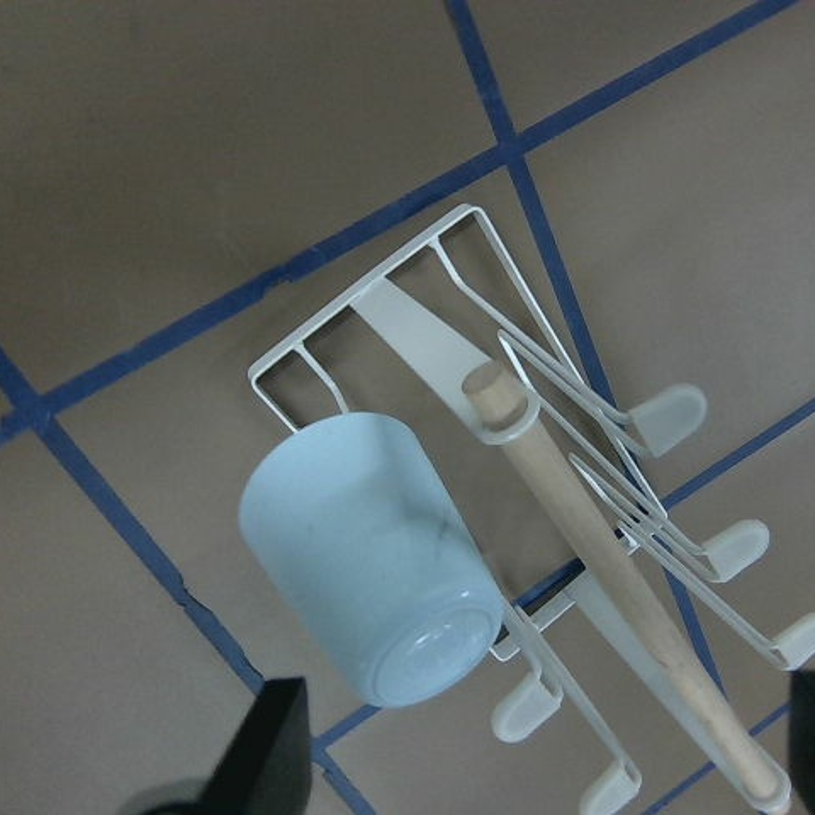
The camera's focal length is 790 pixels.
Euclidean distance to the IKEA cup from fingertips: 3.6 inches.
